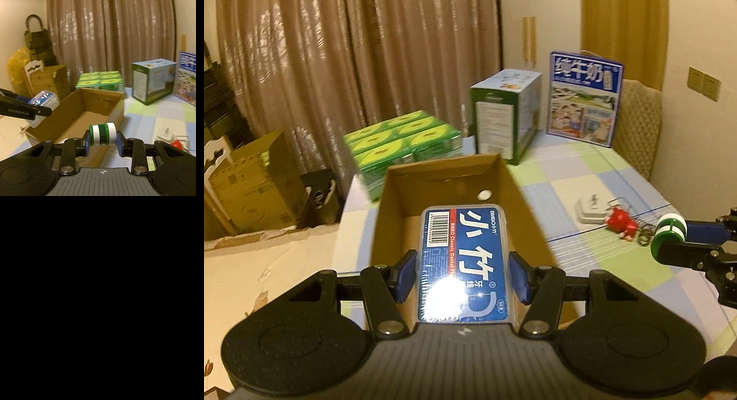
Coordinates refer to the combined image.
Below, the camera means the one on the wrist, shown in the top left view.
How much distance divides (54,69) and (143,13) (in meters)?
1.24

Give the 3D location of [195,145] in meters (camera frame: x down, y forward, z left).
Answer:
(0.176, 0.339, -0.372)

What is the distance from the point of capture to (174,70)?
0.64m

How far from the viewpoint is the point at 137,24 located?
1256 millimetres

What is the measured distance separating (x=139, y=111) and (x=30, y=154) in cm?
57.3

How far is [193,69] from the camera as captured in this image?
19.68 inches

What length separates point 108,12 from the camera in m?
1.27

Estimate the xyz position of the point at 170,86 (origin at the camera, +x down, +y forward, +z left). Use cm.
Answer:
(-7.6, 67.2, -44.3)

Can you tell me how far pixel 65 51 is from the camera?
1831 millimetres

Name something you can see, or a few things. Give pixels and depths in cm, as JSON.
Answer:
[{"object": "floss box", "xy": [44, 101], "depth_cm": 23.9}]

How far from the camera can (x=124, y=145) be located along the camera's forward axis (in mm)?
94

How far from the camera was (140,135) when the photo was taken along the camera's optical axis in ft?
1.46

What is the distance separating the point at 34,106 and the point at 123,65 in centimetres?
151.5

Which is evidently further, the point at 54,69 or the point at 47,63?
the point at 47,63

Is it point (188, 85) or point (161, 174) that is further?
point (188, 85)

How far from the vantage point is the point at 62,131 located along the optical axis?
0.50 m

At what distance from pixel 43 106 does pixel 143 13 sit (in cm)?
155.1
